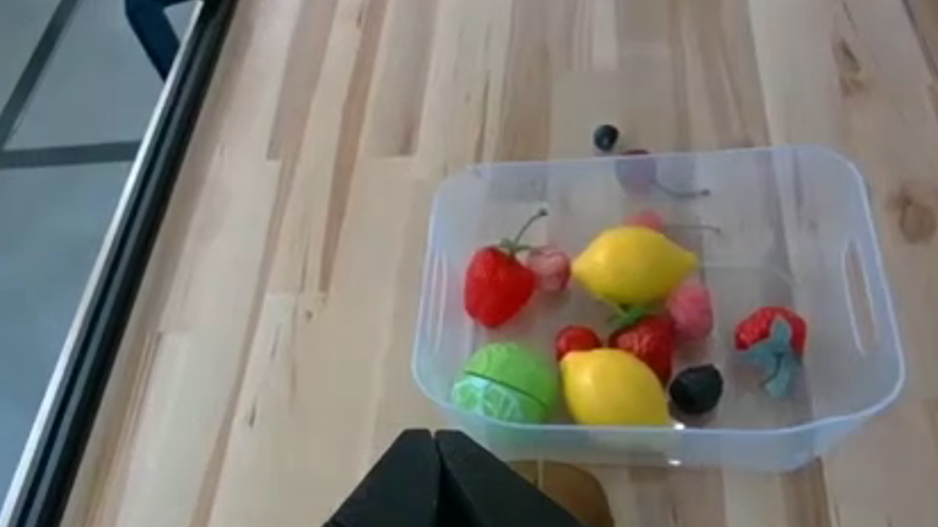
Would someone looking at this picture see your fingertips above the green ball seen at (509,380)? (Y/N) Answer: N.
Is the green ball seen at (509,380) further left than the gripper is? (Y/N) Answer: N
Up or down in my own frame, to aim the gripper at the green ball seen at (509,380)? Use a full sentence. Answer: In the gripper's frame, the vertical direction toward the green ball seen at (509,380) is down.
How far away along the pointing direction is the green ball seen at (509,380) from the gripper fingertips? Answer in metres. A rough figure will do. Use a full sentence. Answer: The approach-axis offset between the TCP and the green ball seen at (509,380) is 0.25 m.
